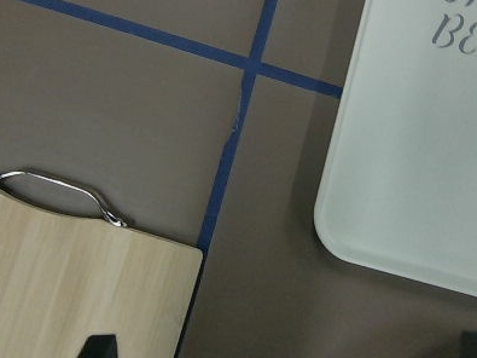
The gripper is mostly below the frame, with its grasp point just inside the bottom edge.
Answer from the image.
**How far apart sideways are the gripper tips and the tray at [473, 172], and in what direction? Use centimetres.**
17.0 cm to the right.

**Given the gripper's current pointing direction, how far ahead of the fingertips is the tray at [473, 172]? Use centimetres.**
27.8 cm.

